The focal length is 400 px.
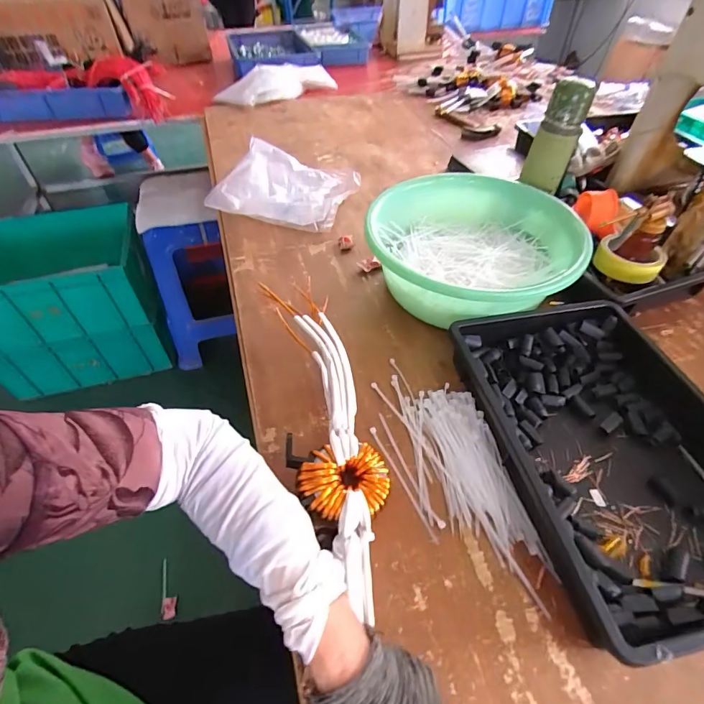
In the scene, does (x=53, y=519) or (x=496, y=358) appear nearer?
(x=53, y=519)

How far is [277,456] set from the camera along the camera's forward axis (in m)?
0.47

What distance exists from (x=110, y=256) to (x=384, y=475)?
4.697ft

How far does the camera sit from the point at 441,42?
57.50 inches

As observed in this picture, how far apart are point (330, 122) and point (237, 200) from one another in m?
0.56

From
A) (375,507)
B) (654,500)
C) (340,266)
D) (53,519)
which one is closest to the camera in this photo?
(53,519)

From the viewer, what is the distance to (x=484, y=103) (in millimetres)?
1186

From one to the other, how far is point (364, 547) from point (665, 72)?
2.967ft

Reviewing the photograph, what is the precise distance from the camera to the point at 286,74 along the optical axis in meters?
1.25

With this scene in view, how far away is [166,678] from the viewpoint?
48.3 cm

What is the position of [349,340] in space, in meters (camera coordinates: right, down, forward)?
(-0.004, -0.016, 0.596)

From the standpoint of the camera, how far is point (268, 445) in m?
0.47

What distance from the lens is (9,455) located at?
22.6 centimetres

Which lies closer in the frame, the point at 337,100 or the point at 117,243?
the point at 337,100

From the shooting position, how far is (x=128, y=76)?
110.0cm

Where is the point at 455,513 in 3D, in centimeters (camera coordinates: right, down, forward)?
(10.8, 17.0, 42.3)

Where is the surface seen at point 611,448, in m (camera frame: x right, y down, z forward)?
(0.305, 0.113, 0.473)

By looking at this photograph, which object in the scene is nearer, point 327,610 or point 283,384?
point 327,610

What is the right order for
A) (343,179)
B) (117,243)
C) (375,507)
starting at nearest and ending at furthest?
1. (375,507)
2. (343,179)
3. (117,243)

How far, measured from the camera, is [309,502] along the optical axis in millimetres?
385

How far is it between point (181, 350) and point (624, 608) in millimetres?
1337

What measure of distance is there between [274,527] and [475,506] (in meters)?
0.22

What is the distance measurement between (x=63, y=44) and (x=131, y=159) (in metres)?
1.11
